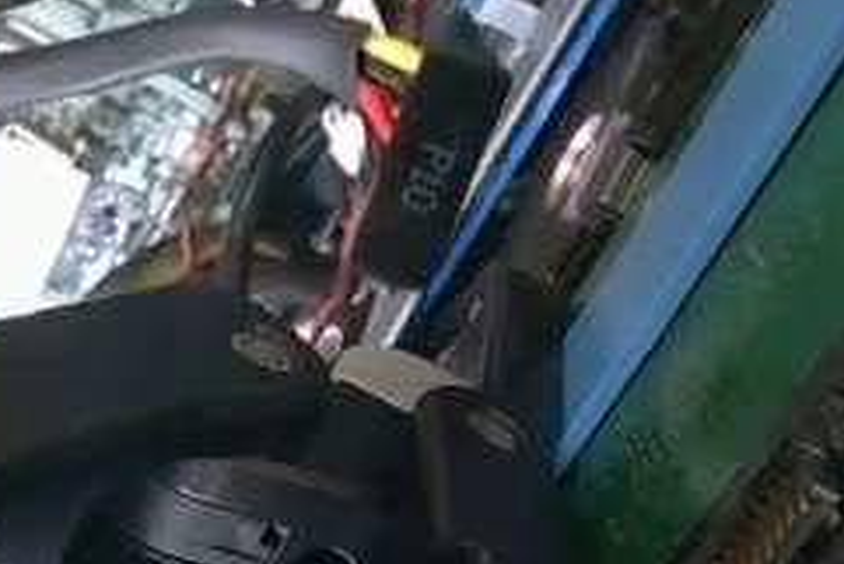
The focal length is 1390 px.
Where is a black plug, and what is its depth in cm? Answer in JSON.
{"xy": [422, 169], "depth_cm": 12.8}
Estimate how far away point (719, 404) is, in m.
0.112
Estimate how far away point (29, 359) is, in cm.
9.5
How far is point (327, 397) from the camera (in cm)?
11.3
